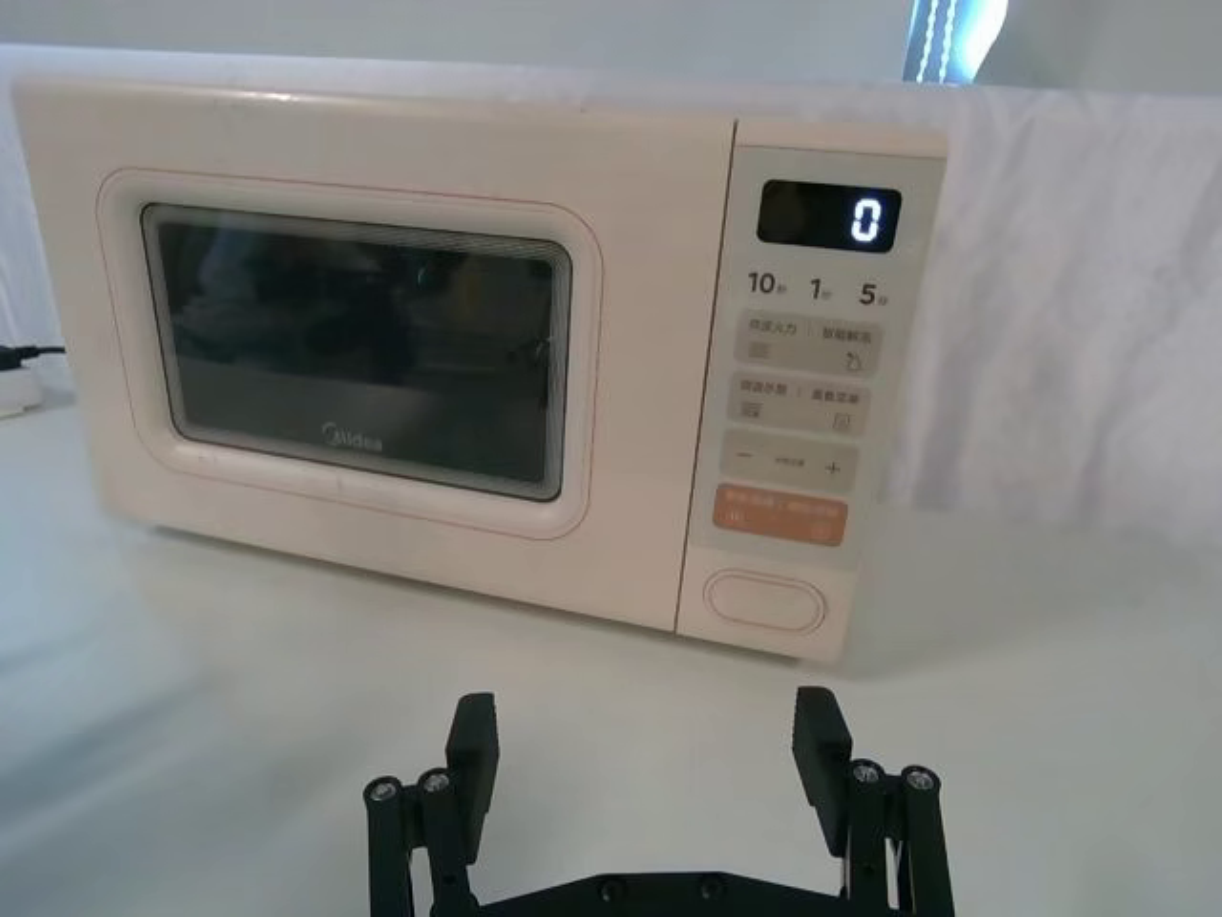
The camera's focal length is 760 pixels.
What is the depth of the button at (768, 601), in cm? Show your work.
Actual size ≈ 5.6 cm
Edges: (704, 591), (825, 610)
Apparent size = √((825 − 704)² + (610 − 591)²) = 122 px
Distance from the camera = focal length × actual size ÷ apparent size = 760 × 5.6 ÷ 122 = 34.9 cm
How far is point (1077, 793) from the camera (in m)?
0.31
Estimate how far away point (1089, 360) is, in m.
0.57
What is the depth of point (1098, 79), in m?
0.56
